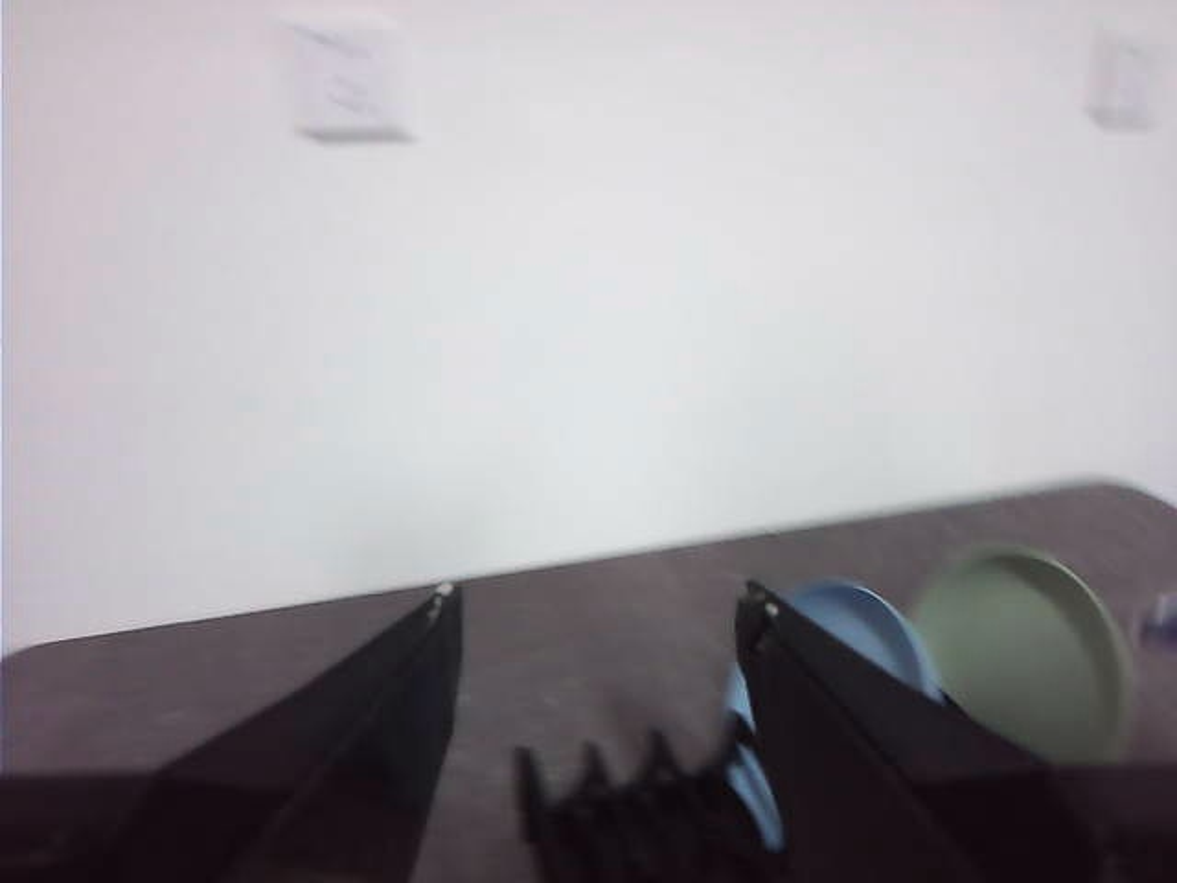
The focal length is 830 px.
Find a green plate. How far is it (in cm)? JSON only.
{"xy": [1023, 642], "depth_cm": 64.5}
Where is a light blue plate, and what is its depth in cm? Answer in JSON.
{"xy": [843, 607], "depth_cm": 62.7}
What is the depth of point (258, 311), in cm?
77.3
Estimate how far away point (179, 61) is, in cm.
68.9
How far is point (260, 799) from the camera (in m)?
0.07
